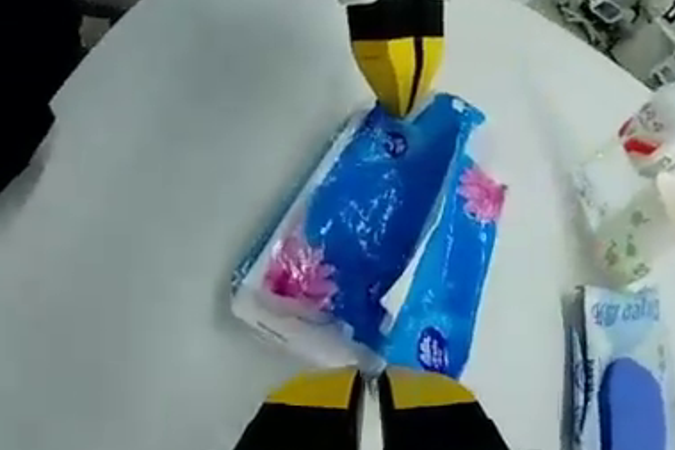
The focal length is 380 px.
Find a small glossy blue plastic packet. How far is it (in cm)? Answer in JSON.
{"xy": [369, 273], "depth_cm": 16.3}
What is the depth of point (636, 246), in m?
0.223
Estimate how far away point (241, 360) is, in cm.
15.2
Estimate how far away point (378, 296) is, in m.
0.157
